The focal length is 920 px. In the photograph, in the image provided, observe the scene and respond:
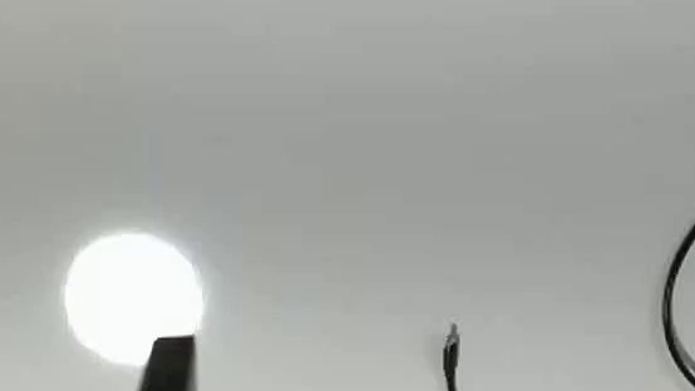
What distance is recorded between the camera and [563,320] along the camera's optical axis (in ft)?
1.619

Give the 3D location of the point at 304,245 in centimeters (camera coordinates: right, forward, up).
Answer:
(-2.3, 47.5, -2.6)

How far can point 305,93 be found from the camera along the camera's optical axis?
44.3 cm

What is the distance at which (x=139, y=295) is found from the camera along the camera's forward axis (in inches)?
19.18

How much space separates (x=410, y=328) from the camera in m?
0.495

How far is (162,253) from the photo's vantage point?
47.7 cm

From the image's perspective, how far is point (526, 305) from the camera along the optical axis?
0.490m

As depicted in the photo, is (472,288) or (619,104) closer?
(619,104)

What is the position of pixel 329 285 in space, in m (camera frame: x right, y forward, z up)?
(-0.010, 0.484, -0.048)

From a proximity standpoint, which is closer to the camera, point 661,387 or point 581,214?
point 581,214

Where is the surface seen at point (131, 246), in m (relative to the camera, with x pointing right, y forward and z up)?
(-0.114, 0.476, -0.027)

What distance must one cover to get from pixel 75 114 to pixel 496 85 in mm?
202

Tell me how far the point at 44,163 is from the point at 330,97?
148 mm

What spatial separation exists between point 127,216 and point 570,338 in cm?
24.4

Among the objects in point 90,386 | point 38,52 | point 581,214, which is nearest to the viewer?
point 38,52

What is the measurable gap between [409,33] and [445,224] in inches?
3.92

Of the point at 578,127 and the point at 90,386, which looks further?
the point at 90,386

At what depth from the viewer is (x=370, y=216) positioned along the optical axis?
1.538 ft

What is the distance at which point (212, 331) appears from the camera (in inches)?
19.52

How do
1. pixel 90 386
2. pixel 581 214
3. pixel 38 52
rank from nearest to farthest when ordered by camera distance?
1. pixel 38 52
2. pixel 581 214
3. pixel 90 386

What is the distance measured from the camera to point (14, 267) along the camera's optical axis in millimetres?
480

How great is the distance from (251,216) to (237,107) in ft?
0.190
